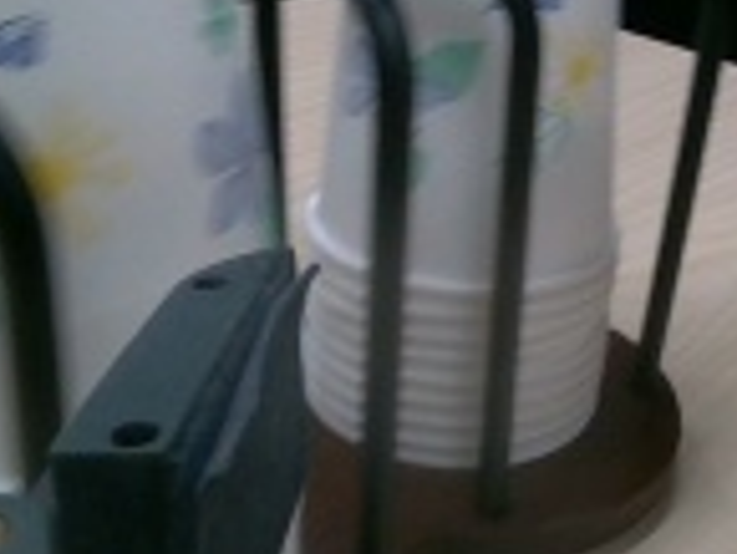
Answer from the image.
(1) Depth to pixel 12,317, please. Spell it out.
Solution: one hundred eighteen millimetres
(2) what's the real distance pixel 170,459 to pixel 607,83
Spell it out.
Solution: one hundred seventy-four millimetres
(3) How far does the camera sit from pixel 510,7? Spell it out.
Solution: one hundred eighty-five millimetres
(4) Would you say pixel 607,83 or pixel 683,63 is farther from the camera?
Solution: pixel 683,63
